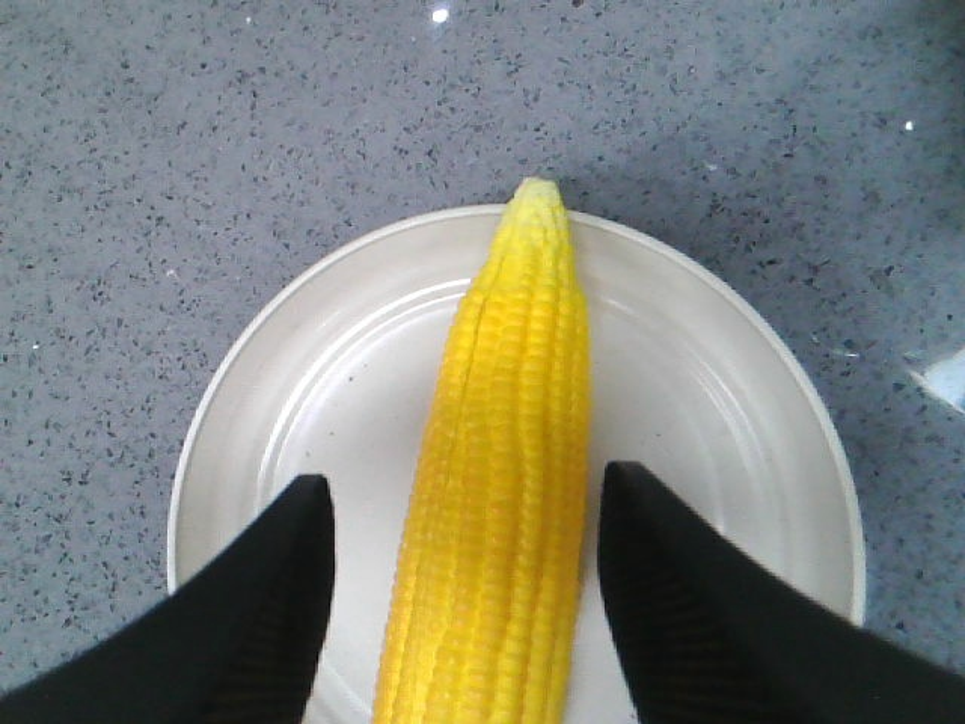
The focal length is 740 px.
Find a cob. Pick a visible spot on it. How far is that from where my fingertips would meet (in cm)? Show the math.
Where the fingertips would meet: at (464, 523), depth ≈ 12.0 cm
Cob: at (487, 573), depth ≈ 17.4 cm
Ahead = object depth − fingertip depth = 17.4 − 12.0 = 5.4 cm
Right of the fingertips ≈ 0.6 cm
Down from the fingertips ≈ 2.5 cm
Total distance = √(ahead² + right² + down²) = √(5.4² + 0.6² + 2.5²) = 6.0 cm
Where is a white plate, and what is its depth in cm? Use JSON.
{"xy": [323, 388], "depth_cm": 24.1}
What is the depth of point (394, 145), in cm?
25.7
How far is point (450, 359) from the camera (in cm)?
19.2
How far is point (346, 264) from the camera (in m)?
0.23
